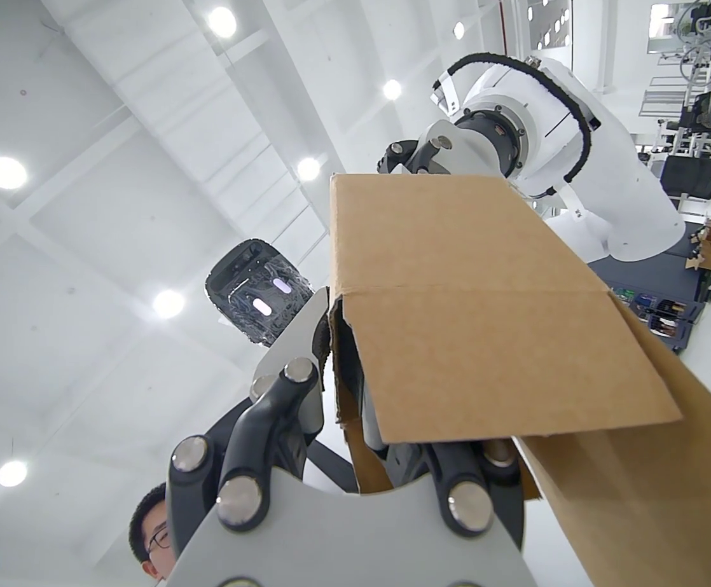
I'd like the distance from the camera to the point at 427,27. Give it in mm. 4705 mm
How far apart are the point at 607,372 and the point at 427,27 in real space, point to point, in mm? 6379 mm
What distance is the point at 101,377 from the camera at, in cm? 341.6 cm
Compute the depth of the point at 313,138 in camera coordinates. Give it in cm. 401.3 cm
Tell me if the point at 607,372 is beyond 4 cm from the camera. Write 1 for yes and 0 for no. 1
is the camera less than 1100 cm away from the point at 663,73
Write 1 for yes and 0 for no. 1
